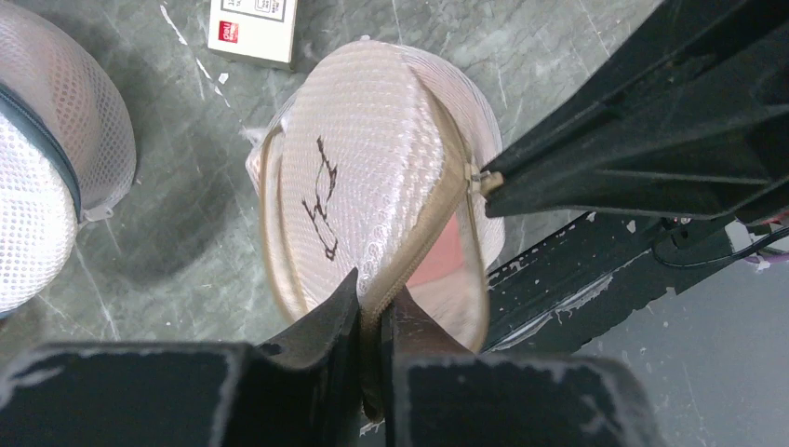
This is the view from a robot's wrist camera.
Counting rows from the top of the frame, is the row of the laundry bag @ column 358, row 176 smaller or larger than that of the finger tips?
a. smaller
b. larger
a
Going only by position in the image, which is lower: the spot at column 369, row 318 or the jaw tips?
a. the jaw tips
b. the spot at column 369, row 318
b
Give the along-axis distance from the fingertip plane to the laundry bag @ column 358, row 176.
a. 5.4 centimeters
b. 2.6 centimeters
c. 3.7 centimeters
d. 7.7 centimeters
b
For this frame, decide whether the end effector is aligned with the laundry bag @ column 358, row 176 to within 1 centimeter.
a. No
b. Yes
a
